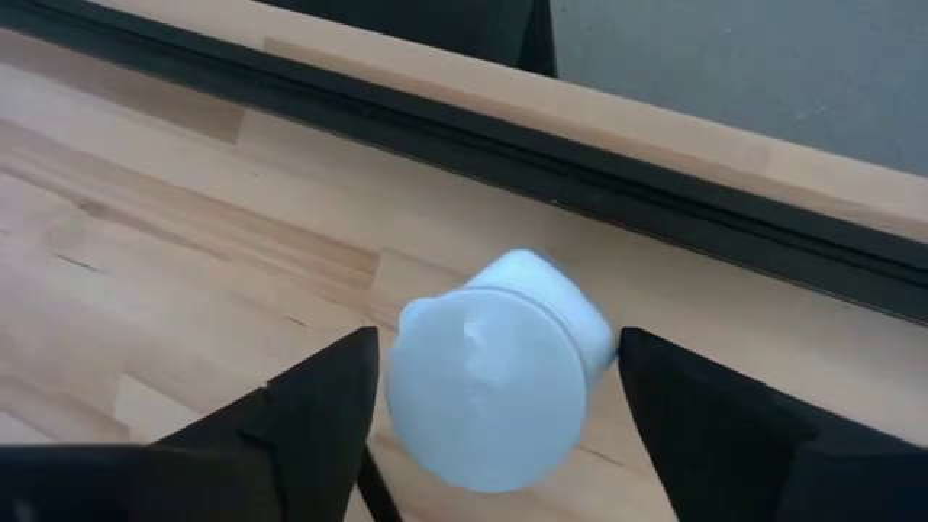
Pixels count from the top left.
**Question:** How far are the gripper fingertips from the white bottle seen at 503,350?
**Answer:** Around 1.7 centimeters.

